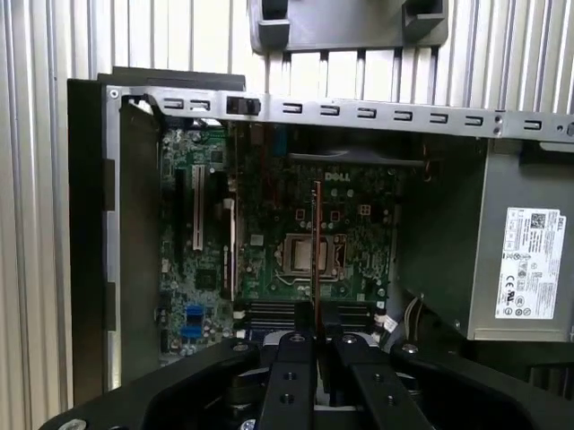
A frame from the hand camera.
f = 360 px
The picture puts the processor socket at (292, 255) at a depth of 37.6 centimeters.
From where the picture was taken, pixel (552, 410) is about 7.6 centimeters away.
The camera sees the motherboard at (211, 278) at a depth of 37.8 centimeters.
Straight-line distance, the processor socket at (292, 255) to the motherboard at (211, 278): 9.0 centimeters.
Along the camera's viewing axis, pixel (417, 306) is 38.9 centimeters out.
Between pixel (462, 167) and pixel (141, 257), the one that lies farther from the camera is pixel (141, 257).
Pixel (279, 249) has a depth from the camera of 37.5 centimeters.
